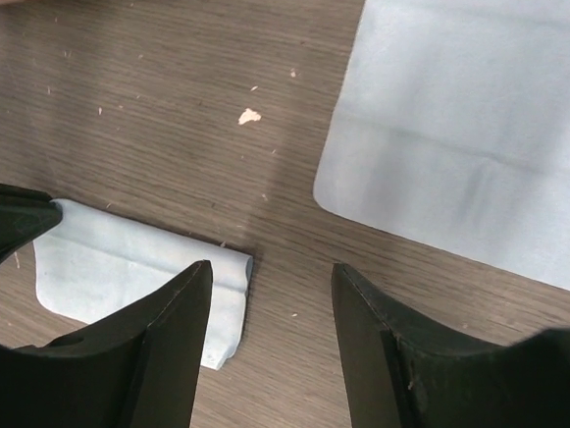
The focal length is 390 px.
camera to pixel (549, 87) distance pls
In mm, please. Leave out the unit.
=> 143
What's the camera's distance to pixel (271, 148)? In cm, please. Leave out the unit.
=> 17.7
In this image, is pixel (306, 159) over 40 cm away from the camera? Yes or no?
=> no
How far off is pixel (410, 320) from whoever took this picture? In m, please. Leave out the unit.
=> 0.089
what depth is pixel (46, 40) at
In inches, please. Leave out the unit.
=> 7.9
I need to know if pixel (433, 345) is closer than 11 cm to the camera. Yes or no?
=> yes
